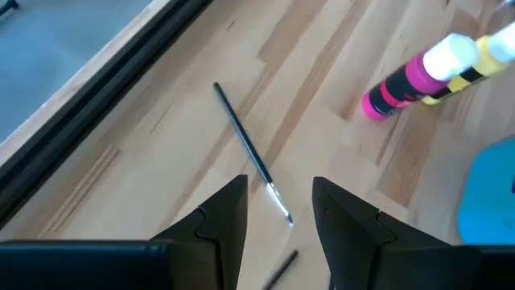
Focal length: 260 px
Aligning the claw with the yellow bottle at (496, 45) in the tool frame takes 182 millimetres to the right and 61 millimetres up.
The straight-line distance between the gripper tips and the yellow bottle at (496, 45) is 231 millimetres.
